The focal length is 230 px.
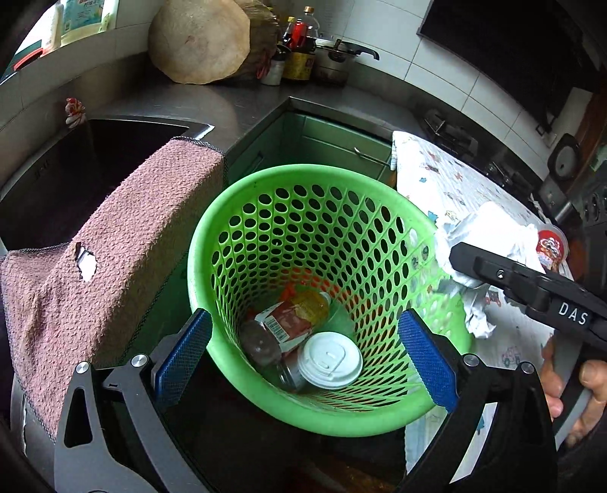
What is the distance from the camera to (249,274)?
0.31 m

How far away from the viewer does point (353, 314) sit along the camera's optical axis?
0.38 metres

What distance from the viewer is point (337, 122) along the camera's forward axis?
1.894 feet

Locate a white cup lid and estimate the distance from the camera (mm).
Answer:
(329, 359), 280 mm

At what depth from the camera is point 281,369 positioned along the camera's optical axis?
285 mm

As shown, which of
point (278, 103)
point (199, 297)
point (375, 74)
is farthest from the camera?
point (375, 74)

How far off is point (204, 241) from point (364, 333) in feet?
0.96

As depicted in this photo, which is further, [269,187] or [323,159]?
[323,159]

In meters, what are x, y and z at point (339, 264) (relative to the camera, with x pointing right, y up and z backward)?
(0.054, -0.031, -0.374)

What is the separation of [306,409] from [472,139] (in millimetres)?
1011

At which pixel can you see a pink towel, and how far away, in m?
(114,242), 0.167 m

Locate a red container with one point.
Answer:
(551, 247)

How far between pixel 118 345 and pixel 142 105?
508mm

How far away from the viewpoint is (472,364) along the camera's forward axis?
0.197 ft

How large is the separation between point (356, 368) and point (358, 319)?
103 millimetres

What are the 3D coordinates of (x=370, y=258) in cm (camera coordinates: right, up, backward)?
(9.4, -1.9, -32.9)

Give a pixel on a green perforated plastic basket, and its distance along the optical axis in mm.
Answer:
(314,181), 271 mm

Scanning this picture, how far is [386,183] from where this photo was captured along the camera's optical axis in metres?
0.67

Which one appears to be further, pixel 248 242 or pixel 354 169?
pixel 354 169

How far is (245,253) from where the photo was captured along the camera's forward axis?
273 millimetres

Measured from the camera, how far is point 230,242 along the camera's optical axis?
0.734 feet

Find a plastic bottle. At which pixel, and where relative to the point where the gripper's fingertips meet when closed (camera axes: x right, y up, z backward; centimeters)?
(292, 318), offset (-1.7, -6.2, -16.5)
